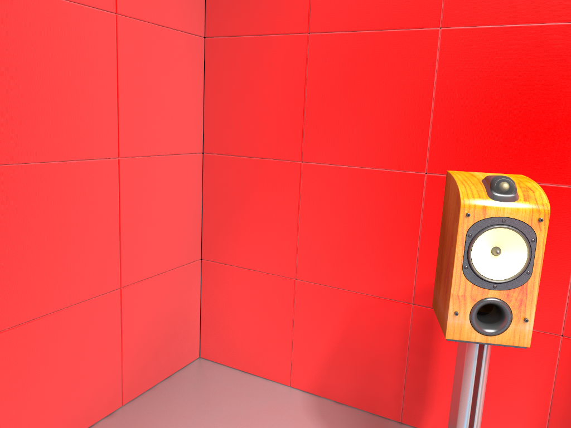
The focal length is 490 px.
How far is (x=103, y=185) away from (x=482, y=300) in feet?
4.25

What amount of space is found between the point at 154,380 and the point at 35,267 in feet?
2.74

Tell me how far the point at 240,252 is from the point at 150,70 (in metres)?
0.85

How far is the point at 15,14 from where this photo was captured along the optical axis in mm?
1403

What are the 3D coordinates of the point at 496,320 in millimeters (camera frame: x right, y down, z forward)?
(532, 270, 1249)

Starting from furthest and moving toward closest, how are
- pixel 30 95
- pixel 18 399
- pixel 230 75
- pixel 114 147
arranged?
pixel 230 75
pixel 114 147
pixel 18 399
pixel 30 95

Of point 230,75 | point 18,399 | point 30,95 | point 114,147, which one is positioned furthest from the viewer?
point 230,75

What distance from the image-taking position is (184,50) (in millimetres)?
2043

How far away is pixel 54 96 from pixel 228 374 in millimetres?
1409

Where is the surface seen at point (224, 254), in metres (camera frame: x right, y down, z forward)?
(-0.28, 0.19, 2.26)

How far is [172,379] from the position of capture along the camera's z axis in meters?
2.22

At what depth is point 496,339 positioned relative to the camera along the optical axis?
4.03 feet

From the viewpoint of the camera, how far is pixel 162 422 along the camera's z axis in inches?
75.1

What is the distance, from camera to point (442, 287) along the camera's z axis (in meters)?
1.33

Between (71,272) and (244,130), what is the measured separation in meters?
0.90

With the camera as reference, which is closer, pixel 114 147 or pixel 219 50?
pixel 114 147

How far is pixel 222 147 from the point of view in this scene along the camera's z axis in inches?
86.1

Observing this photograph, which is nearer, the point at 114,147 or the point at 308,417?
the point at 114,147

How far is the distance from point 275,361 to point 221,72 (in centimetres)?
130

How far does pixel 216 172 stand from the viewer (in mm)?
2219

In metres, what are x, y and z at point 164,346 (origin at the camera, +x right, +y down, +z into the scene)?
(-0.53, 0.58, 2.18)

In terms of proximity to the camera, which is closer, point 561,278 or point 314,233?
point 561,278

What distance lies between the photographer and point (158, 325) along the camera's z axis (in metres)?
2.12
